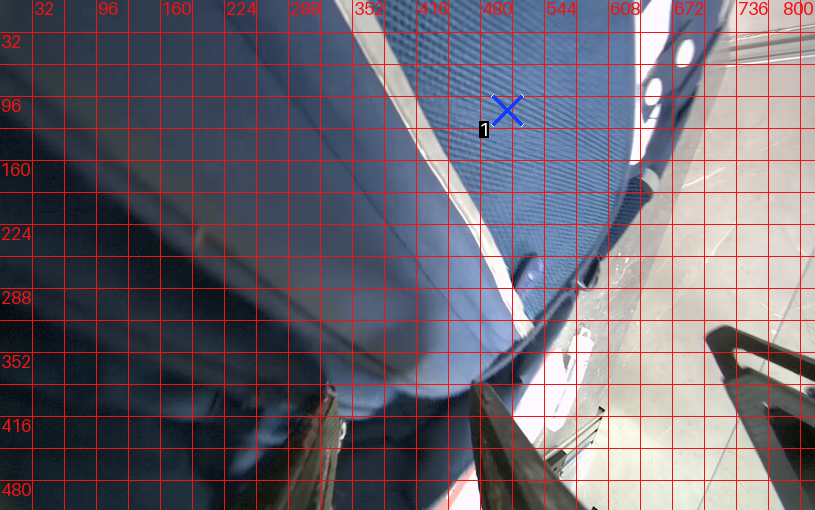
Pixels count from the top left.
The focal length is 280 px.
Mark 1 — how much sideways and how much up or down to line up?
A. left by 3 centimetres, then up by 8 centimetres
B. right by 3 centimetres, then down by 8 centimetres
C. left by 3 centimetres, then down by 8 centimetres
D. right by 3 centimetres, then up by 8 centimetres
D
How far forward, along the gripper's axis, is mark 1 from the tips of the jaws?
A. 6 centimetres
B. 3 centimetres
B
